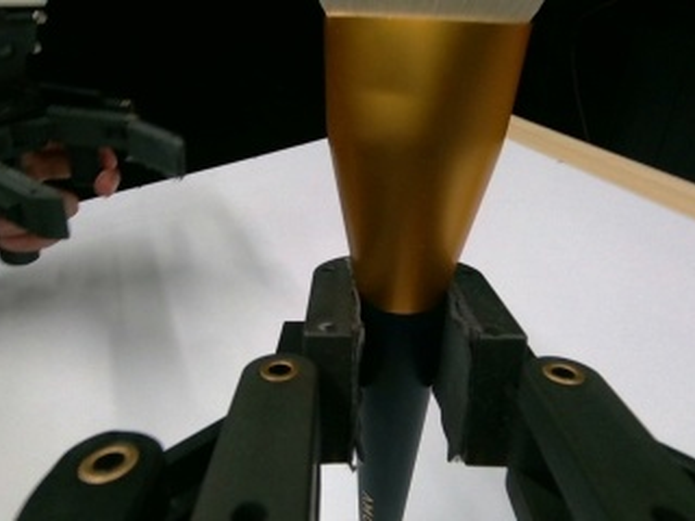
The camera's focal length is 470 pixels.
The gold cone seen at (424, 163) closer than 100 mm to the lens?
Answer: yes
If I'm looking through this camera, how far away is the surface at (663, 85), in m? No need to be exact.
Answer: 1.15 m
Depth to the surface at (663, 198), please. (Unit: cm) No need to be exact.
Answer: 43 cm
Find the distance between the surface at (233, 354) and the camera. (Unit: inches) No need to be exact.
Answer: 11 in
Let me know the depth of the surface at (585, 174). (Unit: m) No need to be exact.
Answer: 0.43 m
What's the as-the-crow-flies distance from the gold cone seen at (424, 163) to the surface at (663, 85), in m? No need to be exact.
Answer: 1.40 m
